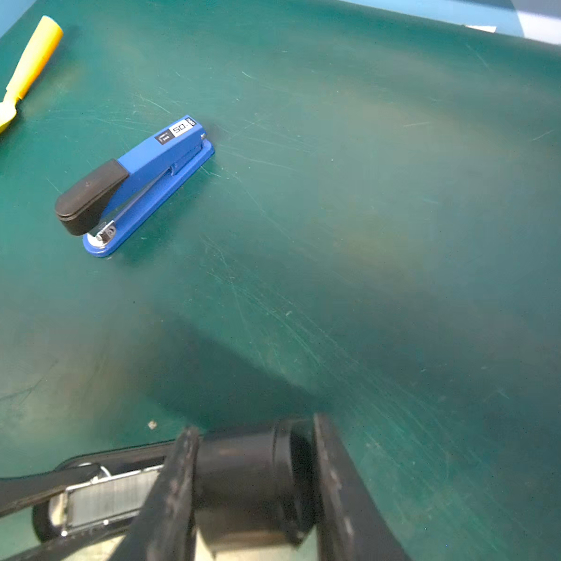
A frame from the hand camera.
How far do the arm's fingertips sit from the blue stapler? Reply in plain English.
=> Looks like 22.6 cm.
